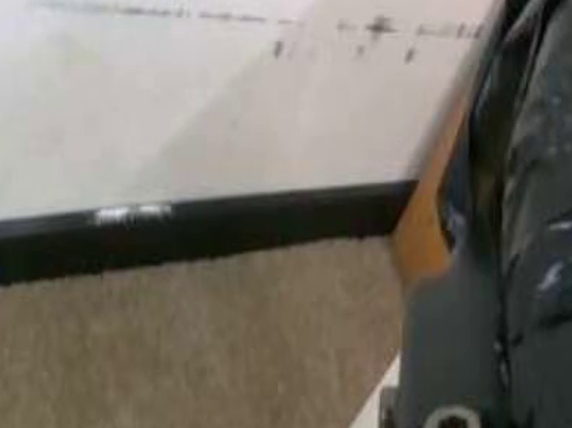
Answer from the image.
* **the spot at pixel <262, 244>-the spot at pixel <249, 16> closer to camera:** the spot at pixel <249, 16>
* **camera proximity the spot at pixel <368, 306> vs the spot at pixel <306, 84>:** the spot at pixel <306, 84>
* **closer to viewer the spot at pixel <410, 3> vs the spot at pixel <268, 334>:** the spot at pixel <410, 3>
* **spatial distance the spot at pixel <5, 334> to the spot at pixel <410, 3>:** 34 cm
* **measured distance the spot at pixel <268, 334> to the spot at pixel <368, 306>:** 11 cm
